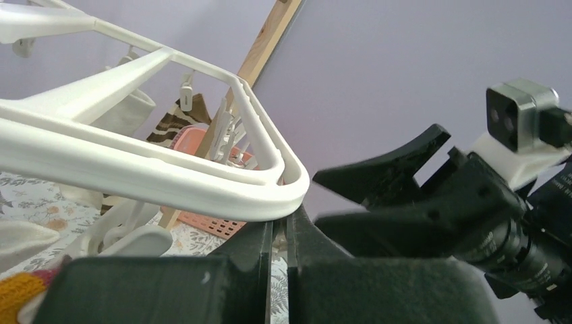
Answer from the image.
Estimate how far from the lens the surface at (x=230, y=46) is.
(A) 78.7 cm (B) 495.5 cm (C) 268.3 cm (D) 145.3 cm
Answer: A
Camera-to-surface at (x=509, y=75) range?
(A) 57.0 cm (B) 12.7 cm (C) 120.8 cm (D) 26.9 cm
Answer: A
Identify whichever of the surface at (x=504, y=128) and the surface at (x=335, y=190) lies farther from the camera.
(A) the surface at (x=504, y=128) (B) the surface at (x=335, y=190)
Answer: B
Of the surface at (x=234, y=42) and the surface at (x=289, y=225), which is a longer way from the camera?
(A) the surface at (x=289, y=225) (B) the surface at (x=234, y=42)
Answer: B
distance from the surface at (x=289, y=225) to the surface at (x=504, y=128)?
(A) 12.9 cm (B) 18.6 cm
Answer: B
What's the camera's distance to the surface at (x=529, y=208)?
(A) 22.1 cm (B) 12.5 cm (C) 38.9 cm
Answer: A
